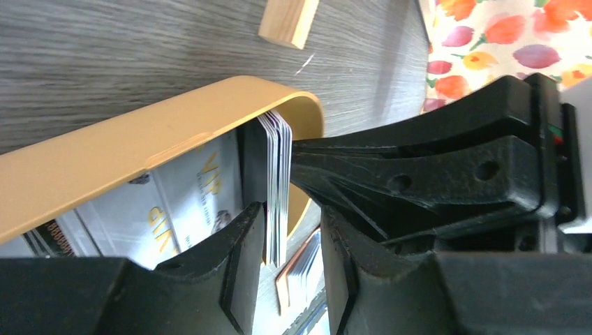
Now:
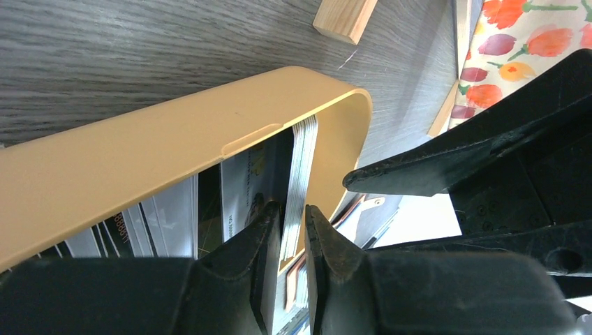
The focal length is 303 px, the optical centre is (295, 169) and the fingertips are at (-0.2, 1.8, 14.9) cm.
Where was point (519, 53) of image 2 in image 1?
[479, 43]
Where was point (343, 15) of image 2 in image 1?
[284, 23]
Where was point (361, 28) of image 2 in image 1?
[303, 33]
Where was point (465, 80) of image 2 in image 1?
[432, 73]
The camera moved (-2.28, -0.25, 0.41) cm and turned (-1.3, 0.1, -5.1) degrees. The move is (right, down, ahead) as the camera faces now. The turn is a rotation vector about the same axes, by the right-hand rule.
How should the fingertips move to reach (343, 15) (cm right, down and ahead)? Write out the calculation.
In image 1: (284, 23)
Lens distortion: small
With the camera's turn undone = (284, 23) rotated by (1.3, -0.1, 5.1) degrees = (297, 14)
Parallax in x = 297 - 343 = -46 px
Pixels from centre = 297 - 295 = 2 px
Depth = (focal length * move right - pixels from centre * move ahead) / parallax = (303 * (-2.28) - 2 * 0.41) / (-46) = (-690.84 - 0.82) / (-46) = -691.66 / (-46) = 15.0 cm
Right of the camera = (x - centre x) * depth / focal length = (343 - 295) * 15.0 / 303 = 2.4 cm
Down from the camera = (y - centre y) * depth / focal length = (15 - 169) * 15.0 / 303 = -7.6 cm
Offset = (right, down, depth) - fingertips = (2.4, -7.6, 15.0) - (-0.2, 1.8, 14.9) = (2.6, -9.4, 0.1) cm
Between the fingers? no
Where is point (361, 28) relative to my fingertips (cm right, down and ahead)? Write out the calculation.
In image 1: (303, 33)
Lens distortion: small
With the camera's turn undone = (303, 33) rotated by (1.3, -0.1, 5.1) degrees = (315, 26)
Parallax in x = 315 - 361 = -46 px
Pixels from centre = 315 - 295 = 20 px
Depth = (focal length * move right - pixels from centre * move ahead) / parallax = (303 * (-2.28) - 20 * 0.41) / (-46) = (-690.84 - 8.2) / (-46) = -699.04 / (-46) = 15.2 cm
Right of the camera = (x - centre x) * depth / focal length = (361 - 295) * 15.2 / 303 = 3.3 cm
Down from the camera = (y - centre y) * depth / focal length = (28 - 169) * 15.2 / 303 = -7.1 cm
Offset = (right, down, depth) - fingertips = (3.3, -7.1, 15.2) - (-0.2, 1.8, 14.9) = (3.5, -8.9, 0.3) cm
Between the fingers? no
